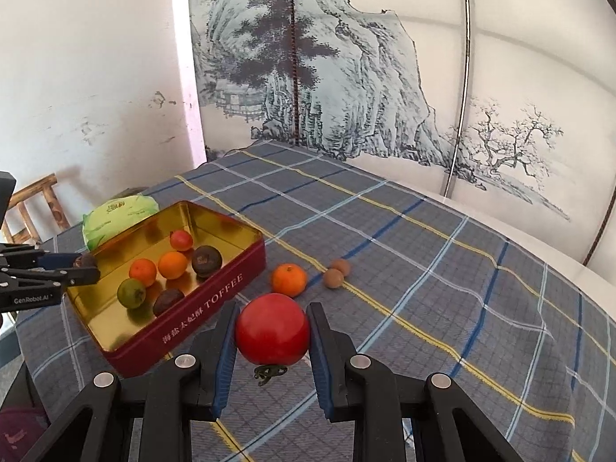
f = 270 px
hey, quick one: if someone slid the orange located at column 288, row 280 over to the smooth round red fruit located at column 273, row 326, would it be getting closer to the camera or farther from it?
closer
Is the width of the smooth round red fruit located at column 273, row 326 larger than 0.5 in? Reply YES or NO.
YES.
